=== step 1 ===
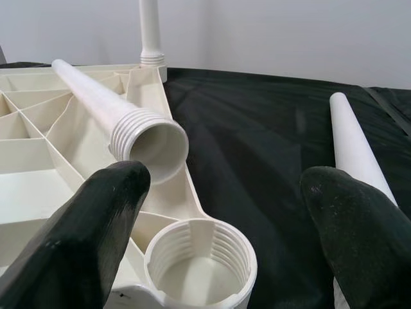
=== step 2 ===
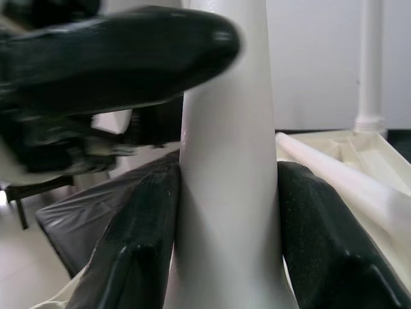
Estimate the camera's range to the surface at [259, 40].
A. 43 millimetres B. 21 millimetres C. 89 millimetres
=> C. 89 millimetres
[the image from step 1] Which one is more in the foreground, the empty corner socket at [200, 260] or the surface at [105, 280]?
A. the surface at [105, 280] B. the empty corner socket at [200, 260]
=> A. the surface at [105, 280]
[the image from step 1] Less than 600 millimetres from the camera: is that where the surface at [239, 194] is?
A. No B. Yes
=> B. Yes
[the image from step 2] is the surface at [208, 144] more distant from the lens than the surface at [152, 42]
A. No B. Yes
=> B. Yes
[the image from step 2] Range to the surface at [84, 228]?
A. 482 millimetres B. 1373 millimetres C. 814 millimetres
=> A. 482 millimetres
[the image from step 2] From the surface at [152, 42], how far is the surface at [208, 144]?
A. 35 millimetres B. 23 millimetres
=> A. 35 millimetres
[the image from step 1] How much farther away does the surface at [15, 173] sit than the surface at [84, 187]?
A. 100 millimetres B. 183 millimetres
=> B. 183 millimetres
